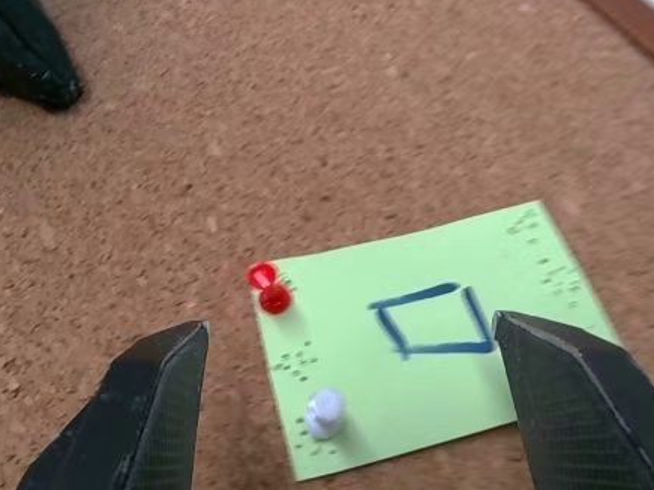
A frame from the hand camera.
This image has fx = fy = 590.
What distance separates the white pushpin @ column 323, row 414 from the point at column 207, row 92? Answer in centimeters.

10.4

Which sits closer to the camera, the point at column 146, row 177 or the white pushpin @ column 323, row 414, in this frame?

white pushpin @ column 323, row 414

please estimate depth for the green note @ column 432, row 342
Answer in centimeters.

13.4

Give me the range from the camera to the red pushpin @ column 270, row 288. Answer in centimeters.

13.4

